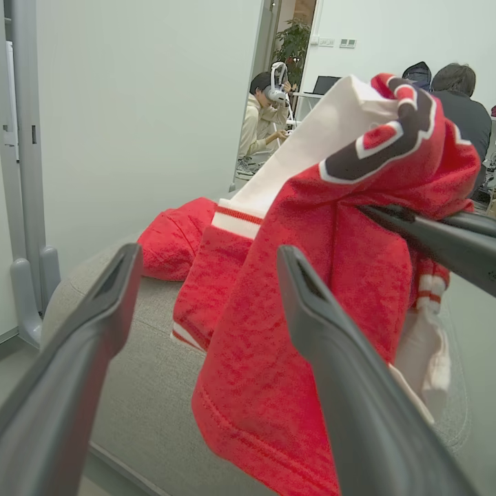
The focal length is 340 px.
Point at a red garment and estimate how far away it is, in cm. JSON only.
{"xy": [408, 166], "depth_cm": 14.9}
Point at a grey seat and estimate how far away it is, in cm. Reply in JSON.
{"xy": [147, 441], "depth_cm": 40.4}
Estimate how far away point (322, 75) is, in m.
3.81
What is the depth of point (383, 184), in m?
0.16
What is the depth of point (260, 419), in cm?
16.9
